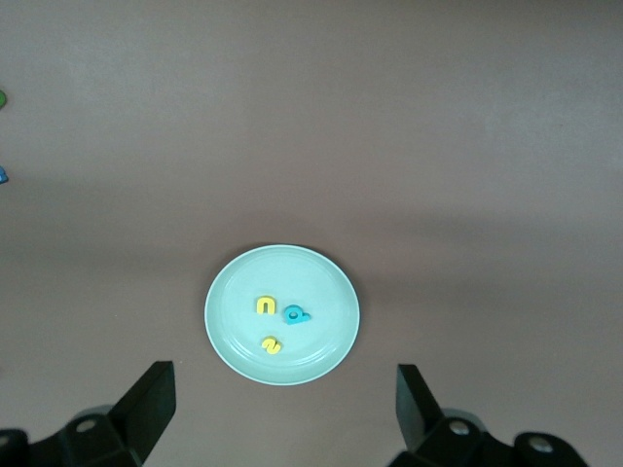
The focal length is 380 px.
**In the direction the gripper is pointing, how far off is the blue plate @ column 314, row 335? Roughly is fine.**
13 inches.

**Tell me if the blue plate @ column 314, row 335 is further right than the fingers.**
yes

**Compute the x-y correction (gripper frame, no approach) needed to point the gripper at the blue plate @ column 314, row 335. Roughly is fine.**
Right by 1 inch and down by 5 inches.

